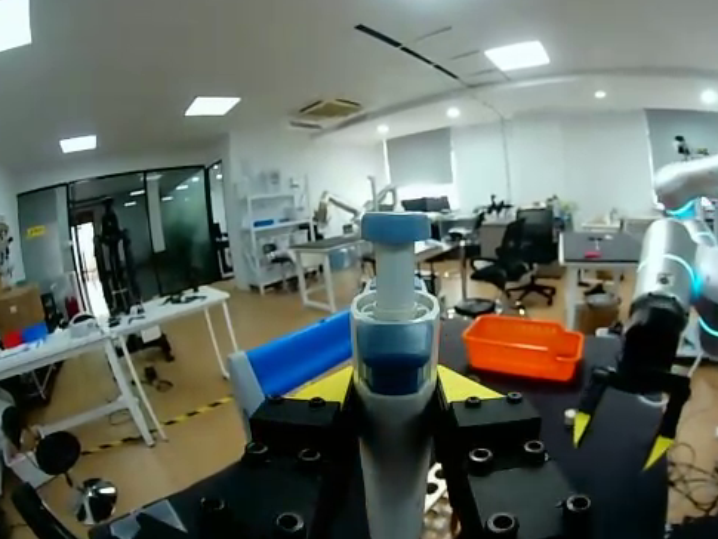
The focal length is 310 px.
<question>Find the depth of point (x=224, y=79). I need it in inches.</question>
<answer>102 inches, roughly.</answer>
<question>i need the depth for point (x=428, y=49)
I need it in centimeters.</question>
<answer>Somewhere near 242 centimeters.</answer>
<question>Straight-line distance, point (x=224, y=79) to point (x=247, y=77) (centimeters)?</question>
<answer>Just about 26 centimeters.</answer>
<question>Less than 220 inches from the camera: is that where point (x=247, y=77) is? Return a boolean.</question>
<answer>True</answer>
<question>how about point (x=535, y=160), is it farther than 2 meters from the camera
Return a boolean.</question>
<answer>True</answer>
